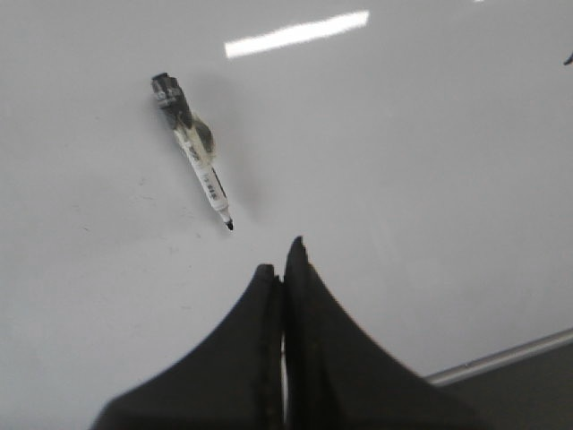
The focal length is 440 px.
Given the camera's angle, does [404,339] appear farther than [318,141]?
Yes

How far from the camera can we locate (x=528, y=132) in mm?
423

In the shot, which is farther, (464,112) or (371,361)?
(464,112)

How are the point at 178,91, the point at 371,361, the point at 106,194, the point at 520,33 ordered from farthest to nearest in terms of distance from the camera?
the point at 520,33 → the point at 106,194 → the point at 178,91 → the point at 371,361

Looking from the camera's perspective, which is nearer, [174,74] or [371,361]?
[371,361]

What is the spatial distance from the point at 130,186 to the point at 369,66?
228 millimetres

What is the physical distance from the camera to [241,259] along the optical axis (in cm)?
40.6

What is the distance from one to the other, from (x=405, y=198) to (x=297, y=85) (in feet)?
0.488

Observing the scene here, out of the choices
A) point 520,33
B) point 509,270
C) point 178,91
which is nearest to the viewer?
point 178,91

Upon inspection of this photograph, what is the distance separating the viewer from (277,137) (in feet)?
1.255

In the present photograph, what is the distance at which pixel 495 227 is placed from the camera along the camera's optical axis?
1.454ft

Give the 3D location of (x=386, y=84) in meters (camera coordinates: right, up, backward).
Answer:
(0.087, 0.097, -0.387)

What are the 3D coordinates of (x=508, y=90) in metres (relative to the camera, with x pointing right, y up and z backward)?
(0.205, 0.097, -0.410)

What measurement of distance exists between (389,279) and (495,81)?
210 millimetres

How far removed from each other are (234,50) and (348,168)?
0.470 ft

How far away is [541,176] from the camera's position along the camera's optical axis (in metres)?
0.437

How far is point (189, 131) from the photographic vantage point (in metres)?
0.343

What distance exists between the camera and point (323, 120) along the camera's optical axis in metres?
0.386

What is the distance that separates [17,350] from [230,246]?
0.678 ft

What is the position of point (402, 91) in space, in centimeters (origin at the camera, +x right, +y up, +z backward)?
(10.2, 9.2, -39.2)

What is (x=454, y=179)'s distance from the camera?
423 millimetres

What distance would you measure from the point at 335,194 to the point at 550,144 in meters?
0.218

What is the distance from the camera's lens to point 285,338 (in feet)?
0.346
